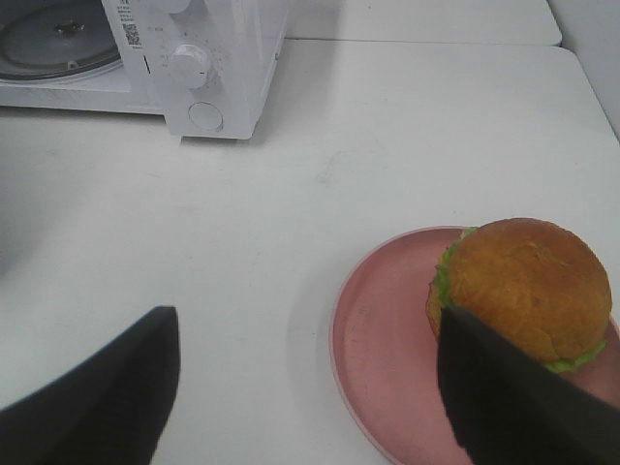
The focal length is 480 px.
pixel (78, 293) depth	16.5in
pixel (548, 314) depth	11.7in
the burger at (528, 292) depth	11.9in
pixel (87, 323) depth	15.7in
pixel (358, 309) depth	15.3in
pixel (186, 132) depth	21.0in
